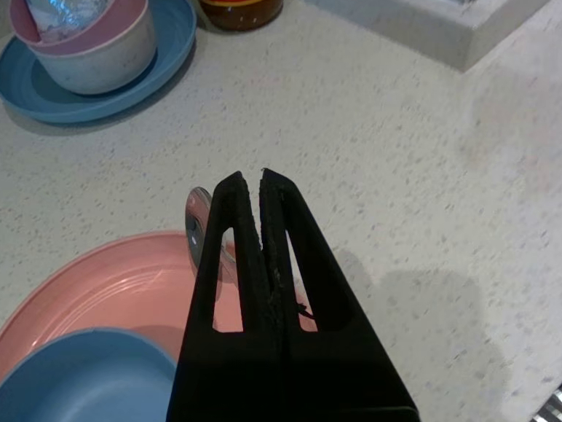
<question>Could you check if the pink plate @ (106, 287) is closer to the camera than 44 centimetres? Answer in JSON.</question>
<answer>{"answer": true}</answer>
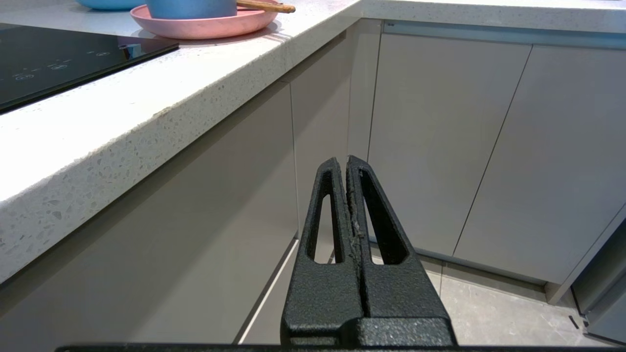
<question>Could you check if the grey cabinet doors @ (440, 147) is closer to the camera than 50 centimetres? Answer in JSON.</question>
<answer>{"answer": false}</answer>
